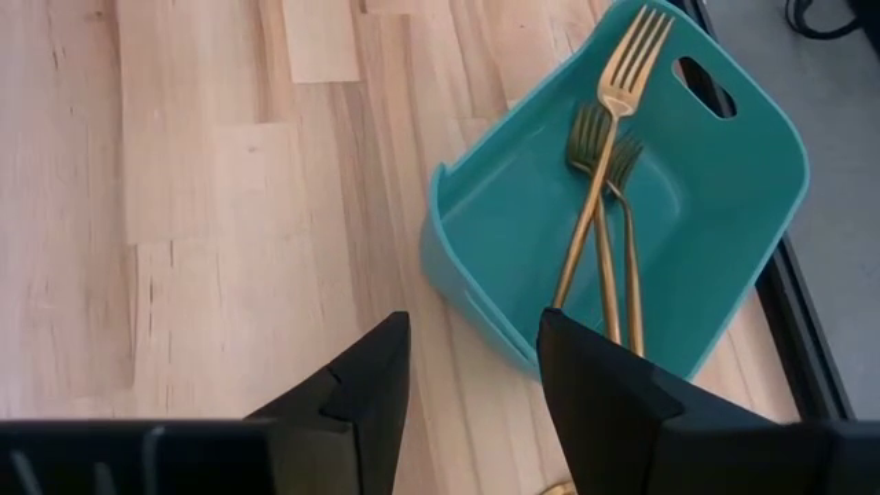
Would the gold fork at (634, 57) remain out ahead of the end effector after it moves 90 mm forward? Write 1 for yes and 0 for no. -> 1
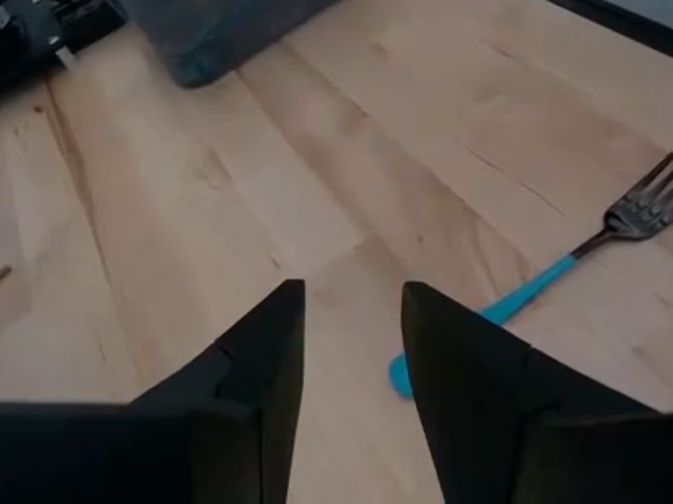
Would the fork remain out ahead of the end effector after it moves 52 mm forward? Write 1 for yes and 0 for no. -> 1
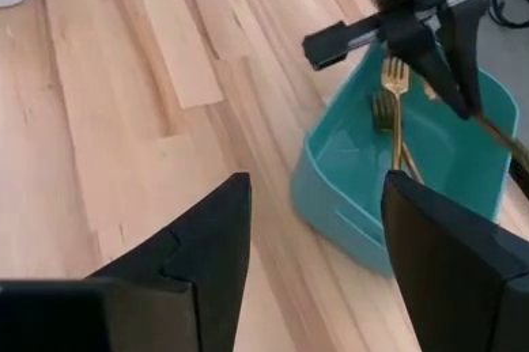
Would the gold utensil at (381, 102) remain out ahead of the end effector after it moves 700 mm forward? Write 1 for yes and 0 for no. -> 0
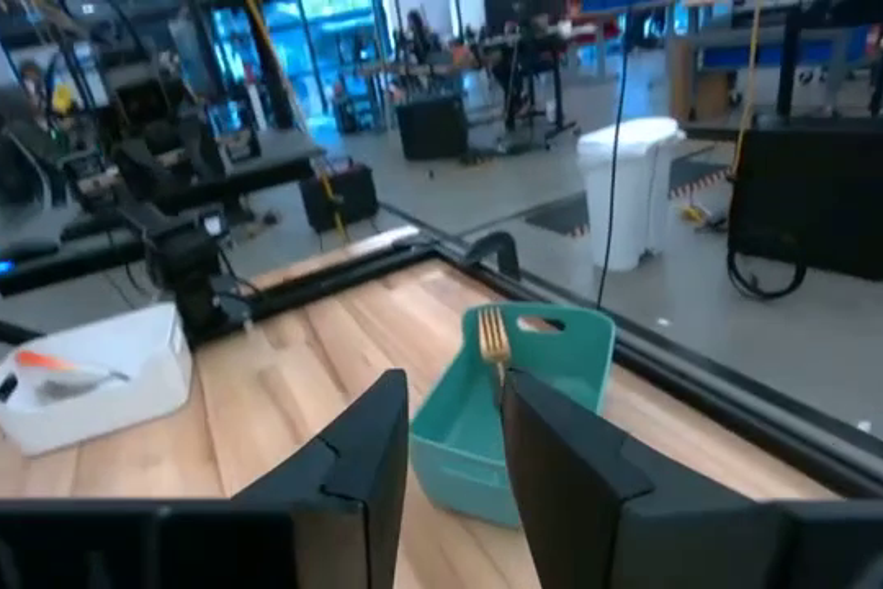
Would the fork remain out ahead of the end effector after it moves 200 mm forward? Write 1 for yes and 0 for no. -> 1
